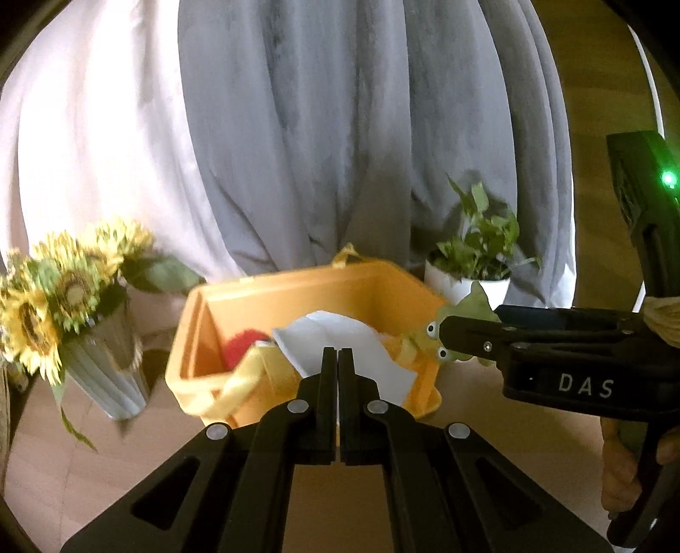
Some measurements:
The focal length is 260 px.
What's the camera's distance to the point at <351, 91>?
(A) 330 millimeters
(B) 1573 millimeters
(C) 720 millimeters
(A)

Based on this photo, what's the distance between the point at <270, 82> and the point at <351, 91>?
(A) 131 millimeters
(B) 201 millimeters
(A)

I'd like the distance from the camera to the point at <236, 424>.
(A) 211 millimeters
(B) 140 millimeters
(A)

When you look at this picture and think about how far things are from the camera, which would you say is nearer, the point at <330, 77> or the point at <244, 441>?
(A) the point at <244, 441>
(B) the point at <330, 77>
(A)

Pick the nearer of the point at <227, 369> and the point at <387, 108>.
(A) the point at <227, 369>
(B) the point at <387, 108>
(B)

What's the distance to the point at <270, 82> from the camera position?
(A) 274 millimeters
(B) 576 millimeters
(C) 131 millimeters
(A)

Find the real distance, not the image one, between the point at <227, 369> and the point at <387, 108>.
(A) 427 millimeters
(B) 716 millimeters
(A)

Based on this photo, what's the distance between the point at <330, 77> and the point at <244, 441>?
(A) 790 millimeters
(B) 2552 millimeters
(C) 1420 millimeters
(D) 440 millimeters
(D)

